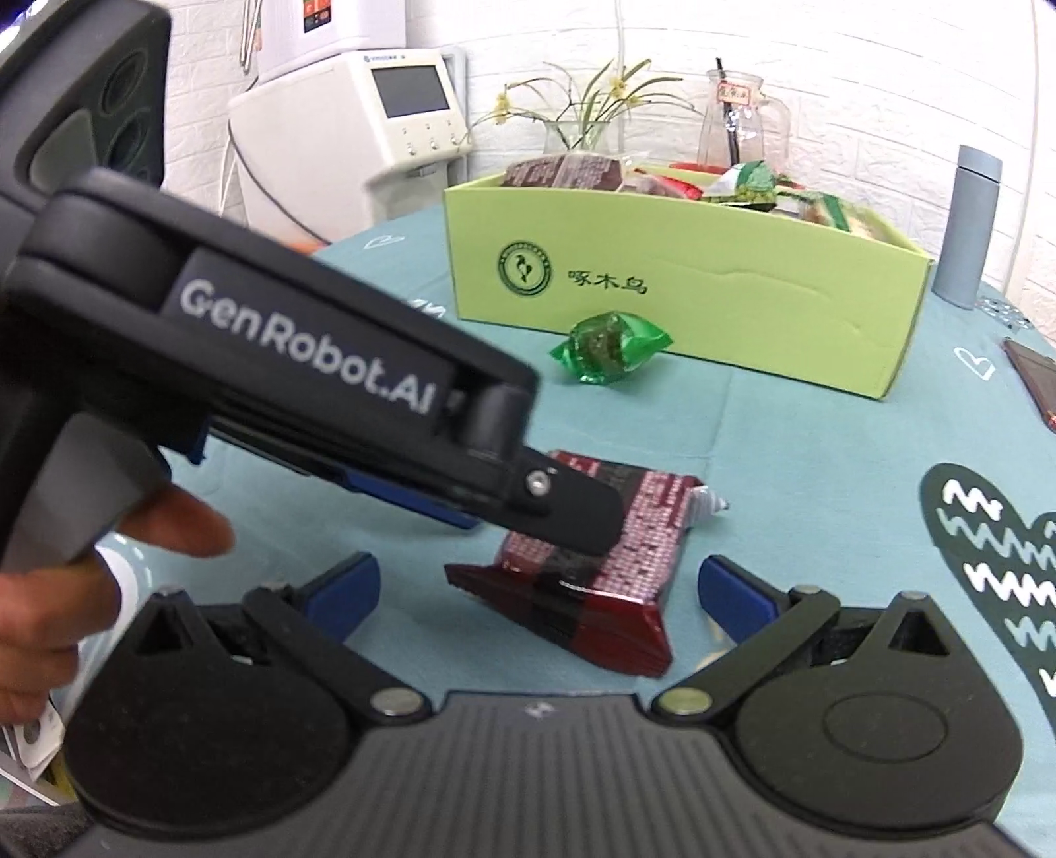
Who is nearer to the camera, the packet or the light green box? packet
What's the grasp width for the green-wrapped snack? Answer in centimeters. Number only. 4.9
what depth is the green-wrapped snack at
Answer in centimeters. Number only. 24.0
